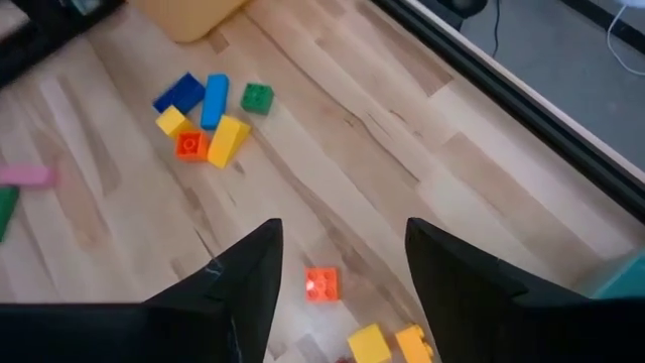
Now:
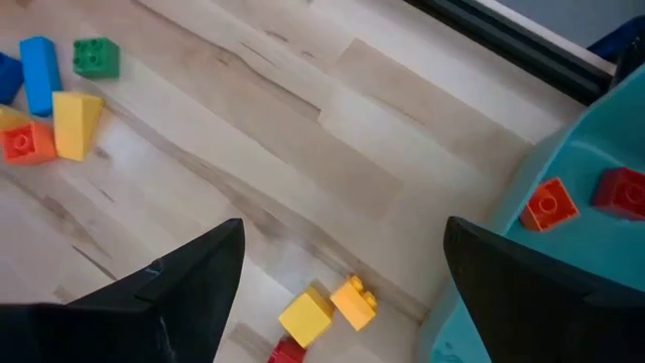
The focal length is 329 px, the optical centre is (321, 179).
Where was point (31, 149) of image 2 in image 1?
[194, 151]
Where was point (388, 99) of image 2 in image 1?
[477, 186]
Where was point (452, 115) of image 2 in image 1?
[530, 214]
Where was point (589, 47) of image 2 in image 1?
out of view
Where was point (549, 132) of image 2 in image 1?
[621, 253]
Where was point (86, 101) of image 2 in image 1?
[241, 126]
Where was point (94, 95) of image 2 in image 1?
[246, 123]
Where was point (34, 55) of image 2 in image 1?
[216, 86]
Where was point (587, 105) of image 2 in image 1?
out of view
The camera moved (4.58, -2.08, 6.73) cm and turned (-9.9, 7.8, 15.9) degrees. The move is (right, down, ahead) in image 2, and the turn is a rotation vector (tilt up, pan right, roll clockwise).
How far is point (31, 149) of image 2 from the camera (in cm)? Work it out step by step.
In image 1: (194, 151)
Lens distortion: small
With the camera's turn undone = (194, 151) rotated by (9.9, -7.8, -15.9) degrees = (125, 135)
Parallax in x = 125 - 31 = 94 px
Pixels from centre = 125 - 321 = -196 px
Depth = (focal length * move right - pixels from centre * move ahead) / parallax = (329 * 4.58 - (-196) * 6.73) / 94 = (1506.82 - (-1319.08)) / 94 = 2825.9 / 94 = 30.1 cm
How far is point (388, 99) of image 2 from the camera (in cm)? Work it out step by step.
In image 1: (477, 186)
Lens distortion: small
With the camera's turn undone = (477, 186) rotated by (9.9, -7.8, -15.9) degrees = (417, 95)
Parallax in x = 417 - 388 = 29 px
Pixels from centre = 417 - 321 = 96 px
Depth = (focal length * move right - pixels from centre * move ahead) / parallax = (329 * 4.58 - 96 * 6.73) / 29 = (1506.82 - 646.08) / 29 = 860.74 / 29 = 29.7 cm
